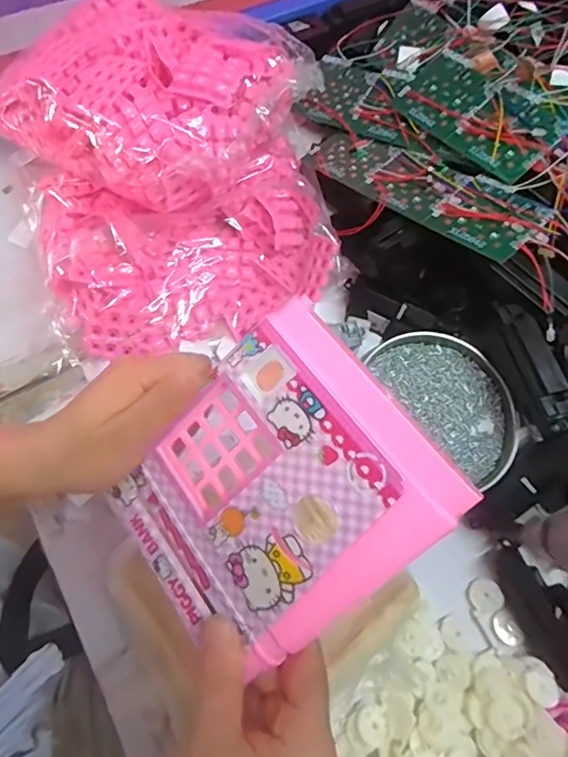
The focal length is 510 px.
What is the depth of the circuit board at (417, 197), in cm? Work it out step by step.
Endpoints: (329, 136), (544, 244)
Actual size ≈ 21.0 cm
Size in pixels = √((544 − 329)² + (244 − 136)²) = 241 px
Depth = focal length × actual size / size in pixels = 510 × 21.0 / 241 = 44.4 cm
